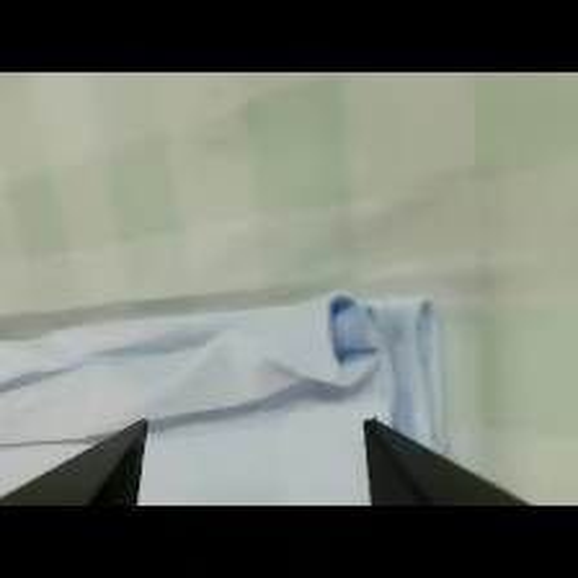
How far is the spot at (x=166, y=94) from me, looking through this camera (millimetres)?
about 243 millimetres

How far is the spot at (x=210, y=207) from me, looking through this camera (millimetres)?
about 245 millimetres

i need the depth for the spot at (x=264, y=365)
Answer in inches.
about 9.8 inches

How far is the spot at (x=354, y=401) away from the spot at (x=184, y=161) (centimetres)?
about 12.0 centimetres

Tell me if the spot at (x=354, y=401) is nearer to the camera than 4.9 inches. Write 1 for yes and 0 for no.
0

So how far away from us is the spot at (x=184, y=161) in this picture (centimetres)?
about 24.6 centimetres

